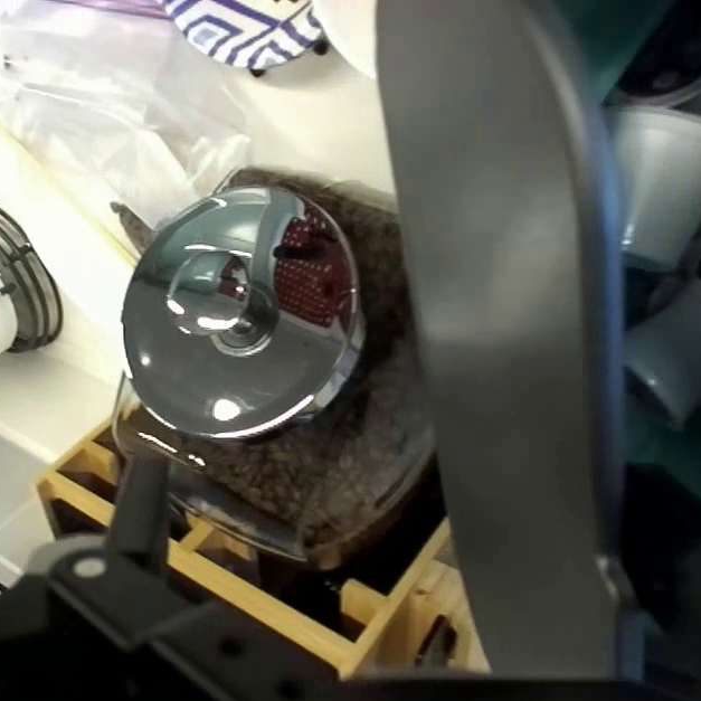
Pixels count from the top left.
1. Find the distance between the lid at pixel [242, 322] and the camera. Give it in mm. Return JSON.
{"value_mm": 391}
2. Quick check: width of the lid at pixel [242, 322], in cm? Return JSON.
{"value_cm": 12.1}
